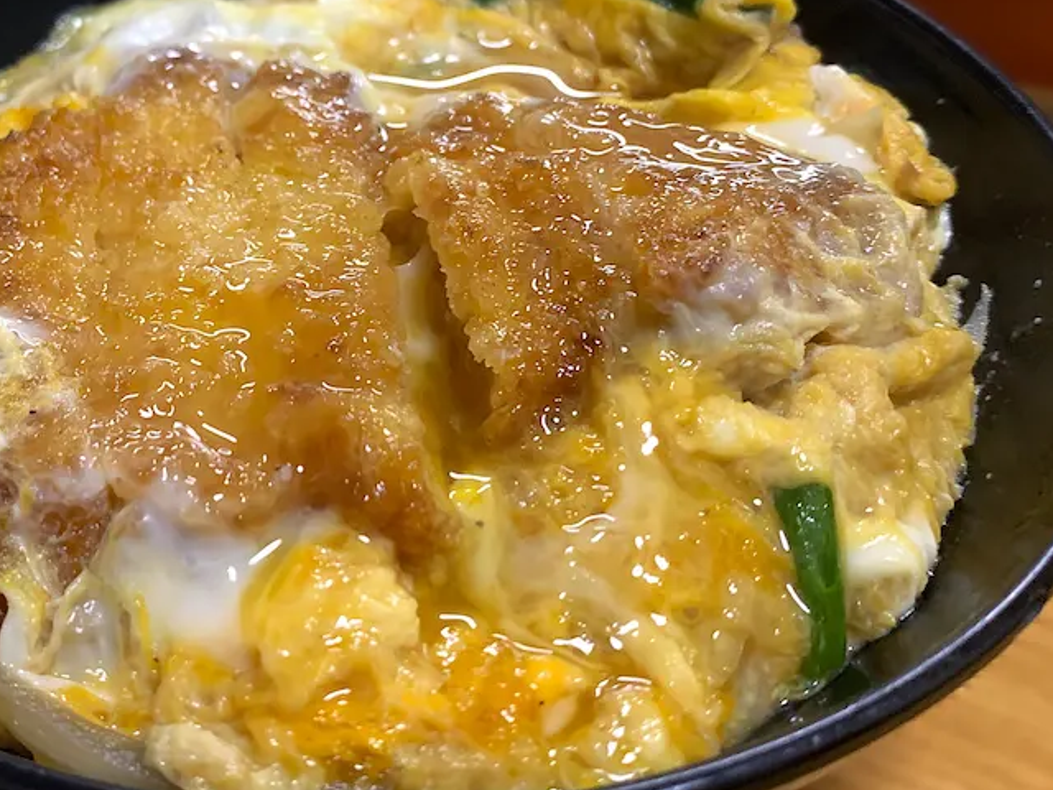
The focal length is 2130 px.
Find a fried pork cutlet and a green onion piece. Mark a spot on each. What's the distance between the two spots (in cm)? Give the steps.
Fried pork cutlet: pixel (642, 244), depth ≈ 21.8 cm
Green onion piece: pixel (816, 573), depth ≈ 20.6 cm
Difference in the image plane ≈ 3.5 cm
Depth difference = 21.8 − 20.6 = 1.2 cm
Distance = √(difference in the image plane² + depth difference²) = √(3.5² + 1.2²) = 3.7 cm
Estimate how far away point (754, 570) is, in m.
0.206
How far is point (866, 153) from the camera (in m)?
0.239
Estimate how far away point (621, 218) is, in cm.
22.1
